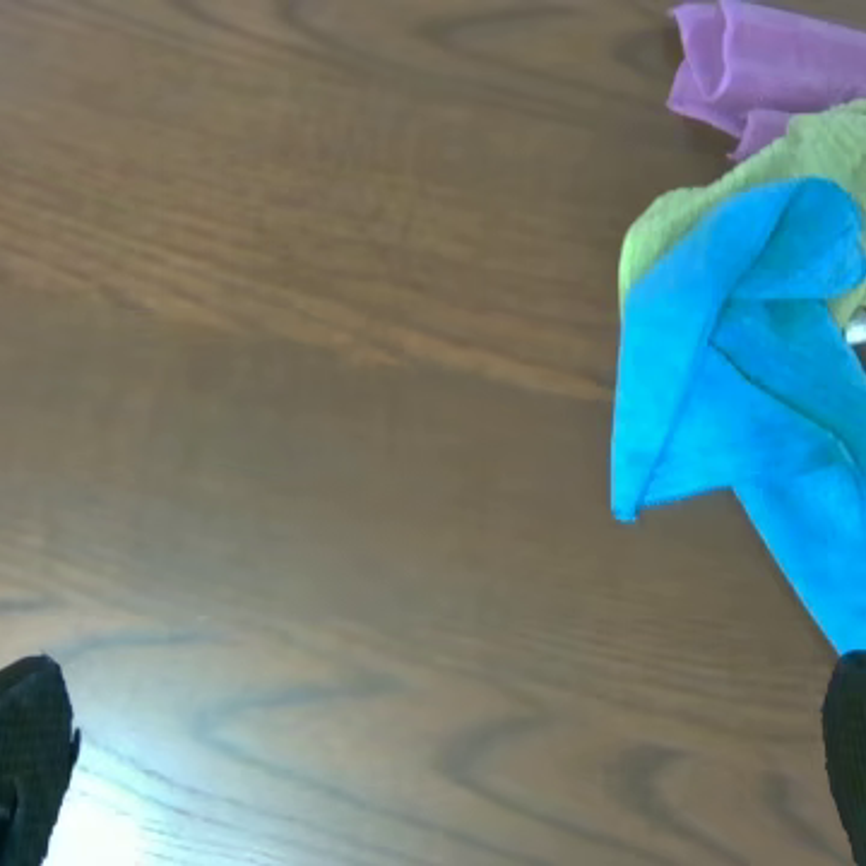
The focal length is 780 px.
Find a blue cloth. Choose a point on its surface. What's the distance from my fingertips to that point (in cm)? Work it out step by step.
Where the fingertips would meet: pixel (433, 716), depth ~ 9.5 cm
Blue cloth: pixel (749, 410), depth ~ 42.6 cm
Forward = object depth - fingertip depth = 42.6 - 9.5 = 33.1 cm
Right of the fingertips ~ 17.2 cm
Down from the fingertips ~ -4.5 cm
Distance = sqrt(forward**2 + right**2 + down**2) = sqrt(33.1**2 + 17.2**2 + (-4.5)**2) = 37.6 cm
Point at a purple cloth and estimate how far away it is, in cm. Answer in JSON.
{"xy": [775, 63], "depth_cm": 48.3}
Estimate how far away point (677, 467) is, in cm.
44.1
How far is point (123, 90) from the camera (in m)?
0.534
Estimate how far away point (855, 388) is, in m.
0.428
